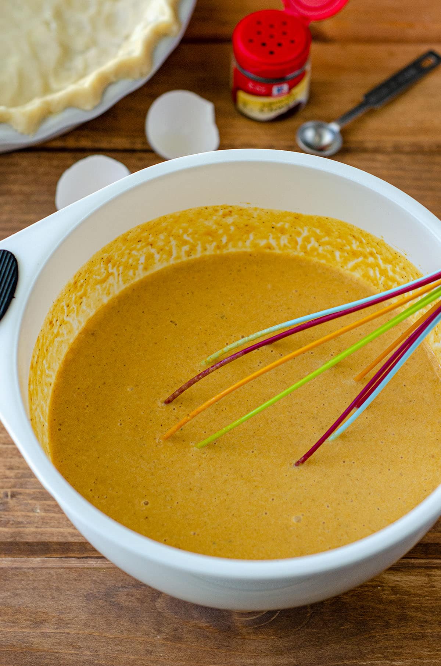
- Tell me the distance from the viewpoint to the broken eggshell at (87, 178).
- 630 millimeters
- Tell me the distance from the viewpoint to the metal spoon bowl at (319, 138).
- 644 millimeters
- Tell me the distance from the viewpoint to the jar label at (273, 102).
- 638 millimeters
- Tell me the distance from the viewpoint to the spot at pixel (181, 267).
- 582 millimeters
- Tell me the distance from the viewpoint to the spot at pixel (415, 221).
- 519 millimeters
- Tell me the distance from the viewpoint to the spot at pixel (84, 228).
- 518 millimeters
